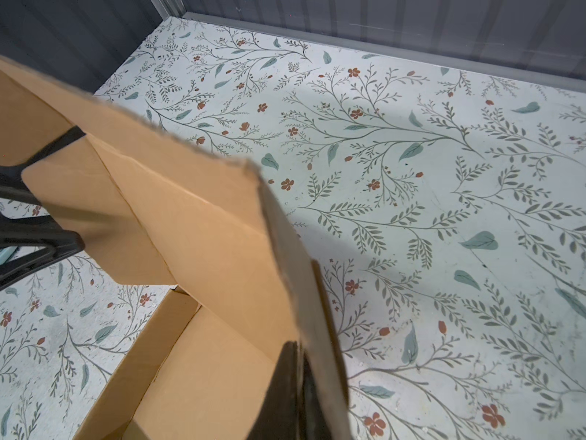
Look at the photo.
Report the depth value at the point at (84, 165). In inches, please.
5.6
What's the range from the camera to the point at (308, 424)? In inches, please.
2.4
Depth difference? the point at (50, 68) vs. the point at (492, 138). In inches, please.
8.5
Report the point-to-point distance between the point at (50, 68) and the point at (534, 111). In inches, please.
31.1
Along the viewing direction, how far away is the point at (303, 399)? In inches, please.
2.8
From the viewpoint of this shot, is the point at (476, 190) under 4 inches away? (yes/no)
no
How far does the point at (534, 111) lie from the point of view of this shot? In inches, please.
10.5
